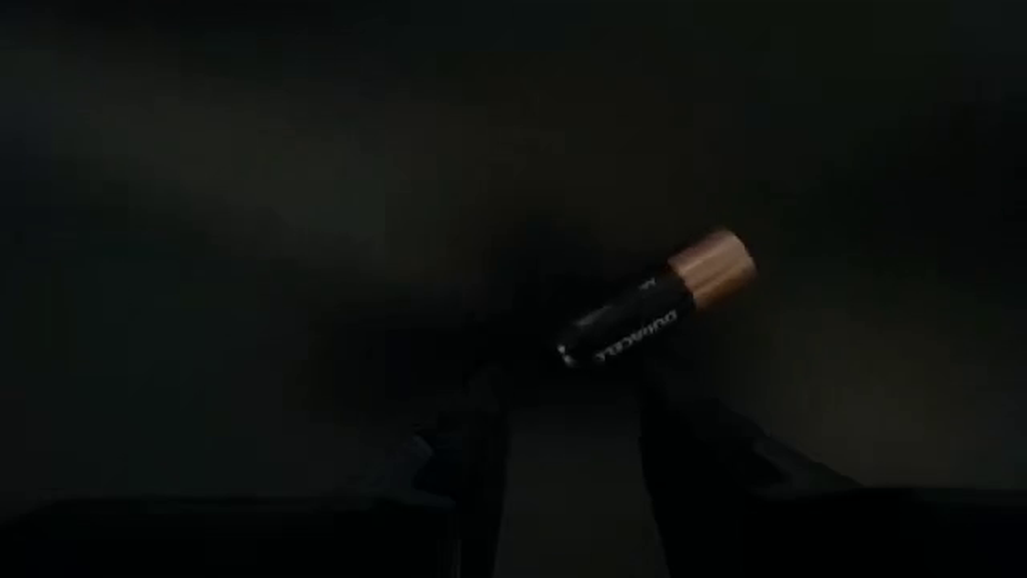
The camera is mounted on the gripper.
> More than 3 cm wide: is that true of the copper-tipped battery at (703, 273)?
No
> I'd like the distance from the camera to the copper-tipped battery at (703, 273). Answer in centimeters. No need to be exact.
~14 cm
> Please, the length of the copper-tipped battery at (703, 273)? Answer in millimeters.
~56 mm
